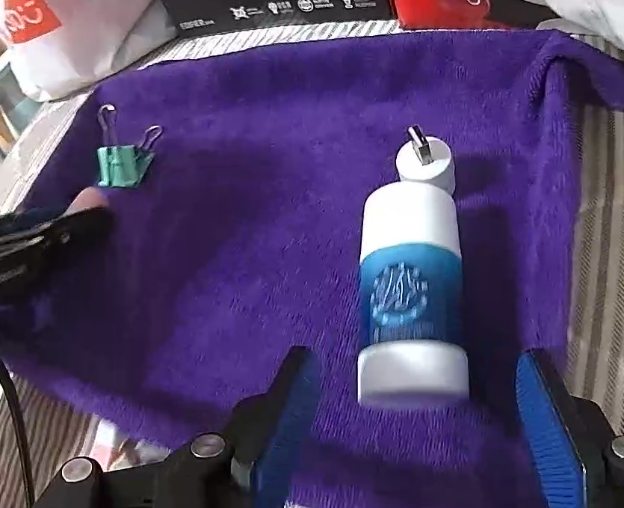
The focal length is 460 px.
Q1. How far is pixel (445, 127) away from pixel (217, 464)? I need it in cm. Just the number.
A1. 18.7

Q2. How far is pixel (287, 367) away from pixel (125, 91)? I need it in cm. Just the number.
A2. 28.4

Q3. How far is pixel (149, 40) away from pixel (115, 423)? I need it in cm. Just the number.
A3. 35.0

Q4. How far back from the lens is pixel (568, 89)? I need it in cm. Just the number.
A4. 16.1

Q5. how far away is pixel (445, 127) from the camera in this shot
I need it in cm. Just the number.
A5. 21.1

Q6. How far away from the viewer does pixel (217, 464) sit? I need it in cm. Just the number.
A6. 7.5

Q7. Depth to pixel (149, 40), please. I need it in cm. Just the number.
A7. 38.2

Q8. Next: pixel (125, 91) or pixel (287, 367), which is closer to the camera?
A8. pixel (287, 367)

